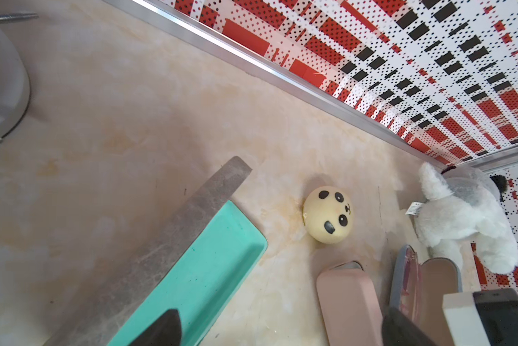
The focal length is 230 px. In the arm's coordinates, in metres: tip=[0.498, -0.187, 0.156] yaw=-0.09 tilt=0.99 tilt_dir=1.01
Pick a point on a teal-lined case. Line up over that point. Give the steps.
Teal-lined case: at (197, 271)
Going straight down, the gripper lands at: (191, 302)
Offset right in the picture: about 0.003 m
Offset up in the picture: about 0.023 m
Picture right, in the arm's axes = (cos(yaw), sin(yaw)) = (cos(-0.09), sin(-0.09)) = (0.996, -0.090)
Picture up, in the arm's axes = (-sin(yaw), cos(yaw)) = (0.090, 0.996)
Move = offset right * picture right + offset up * picture up = 0.003 * (0.996, -0.090) + 0.023 * (0.090, 0.996) = (0.005, 0.023) m
Target = tip + move = (0.498, -0.187) + (0.005, 0.023) = (0.503, -0.164) m
Length of the move = sqrt(0.005^2 + 0.023^2) = 0.024 m
Lined up already (within 0.02 m)? 0.024 >= 0.02, so no
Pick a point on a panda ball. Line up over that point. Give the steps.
Panda ball: at (329, 214)
Going straight down, the gripper lands at: (191, 302)
Offset right in the picture: about 0.136 m
Offset up in the picture: about 0.084 m
Picture right, in the arm's axes = (cos(yaw), sin(yaw)) = (cos(-0.09), sin(-0.09)) = (0.996, -0.090)
Picture up, in the arm's axes = (-sin(yaw), cos(yaw)) = (0.090, 0.996)
Move = offset right * picture right + offset up * picture up = 0.136 * (0.996, -0.090) + 0.084 * (0.090, 0.996) = (0.143, 0.071) m
Target = tip + move = (0.498, -0.187) + (0.143, 0.071) = (0.641, -0.116) m
Length of the move = sqrt(0.143^2 + 0.071^2) = 0.160 m
Lined up already (within 0.02 m)? 0.160 >= 0.02, so no
